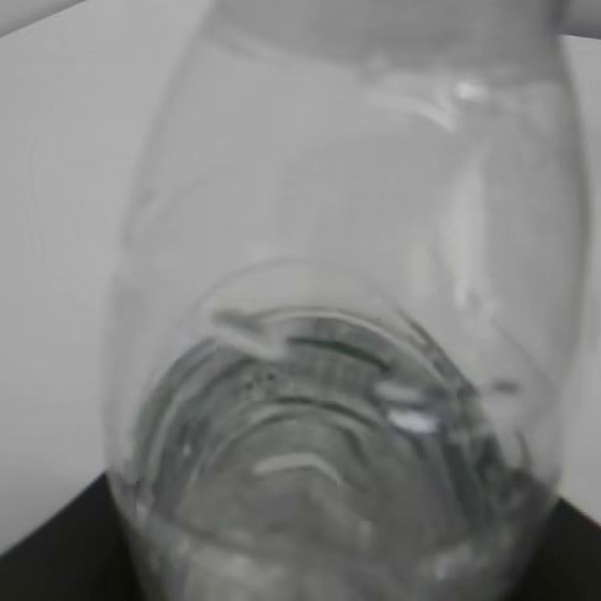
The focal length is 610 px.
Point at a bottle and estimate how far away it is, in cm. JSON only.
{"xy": [344, 337], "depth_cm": 24.1}
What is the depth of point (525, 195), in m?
0.340
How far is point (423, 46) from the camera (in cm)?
47.2
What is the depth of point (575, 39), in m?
0.559
